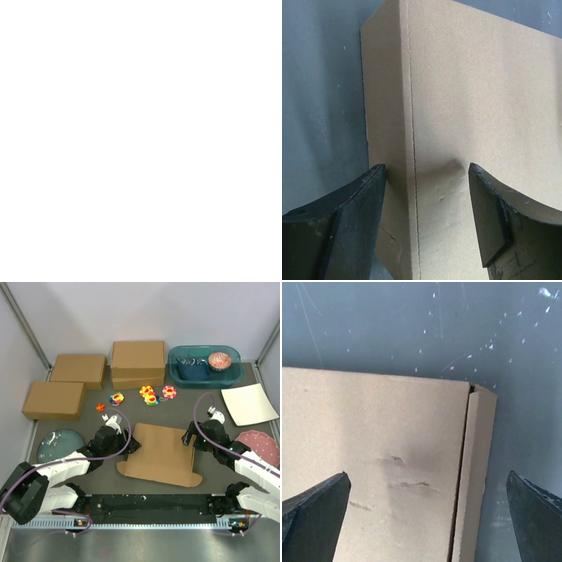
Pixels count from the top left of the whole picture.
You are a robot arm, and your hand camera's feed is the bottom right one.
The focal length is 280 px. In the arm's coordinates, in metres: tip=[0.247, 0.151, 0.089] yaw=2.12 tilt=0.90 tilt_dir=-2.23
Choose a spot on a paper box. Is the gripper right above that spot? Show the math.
Paper box: at (334, 446)
Spot straight below the gripper: (439, 473)
Error right in the picture ≈ -0.076 m
Error up in the picture ≈ 0.014 m
Picture right, in the arm's axes = (cos(yaw), sin(yaw)) = (cos(2.12), sin(2.12)) = (-0.522, 0.853)
Picture up, in the arm's axes = (-sin(yaw), cos(yaw)) = (-0.853, -0.522)
Move = error right * picture right + error up * picture up = -0.076 * (-0.522, 0.853) + 0.014 * (-0.853, -0.522) = (0.028, -0.072) m
Target = tip + move = (0.247, 0.151) + (0.028, -0.072) = (0.275, 0.079) m
Distance to move = sqrt(0.028^2 + (-0.072)^2) = 0.077 m
Lined up (within 0.02 m)? 0.077 >= 0.02, so no
